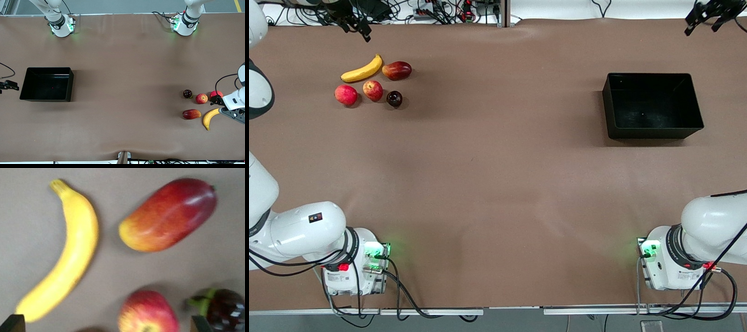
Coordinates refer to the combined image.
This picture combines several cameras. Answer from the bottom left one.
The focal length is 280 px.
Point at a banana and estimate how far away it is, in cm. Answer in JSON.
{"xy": [69, 254], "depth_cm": 34.4}
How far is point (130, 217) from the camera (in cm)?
33.4
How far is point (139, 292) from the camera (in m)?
0.365
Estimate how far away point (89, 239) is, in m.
0.343
